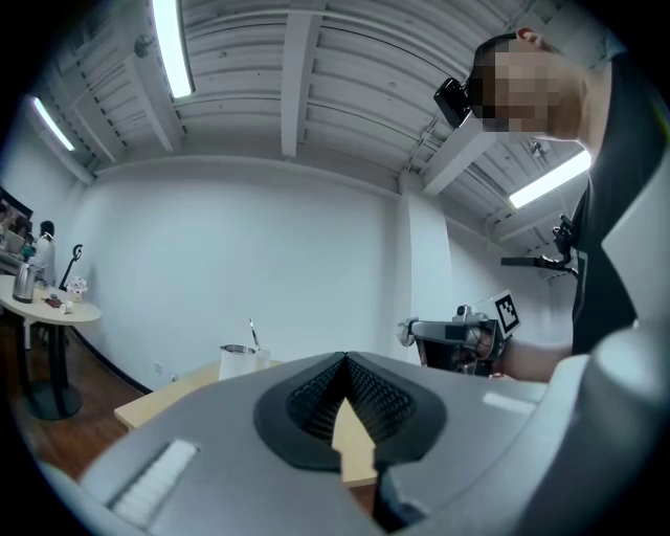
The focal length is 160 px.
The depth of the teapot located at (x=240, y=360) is 18 in.
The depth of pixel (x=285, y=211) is 50 in.
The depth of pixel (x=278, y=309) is 43 in.
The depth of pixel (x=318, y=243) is 50 in.
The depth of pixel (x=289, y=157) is 51 in.
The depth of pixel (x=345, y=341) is 45 in.
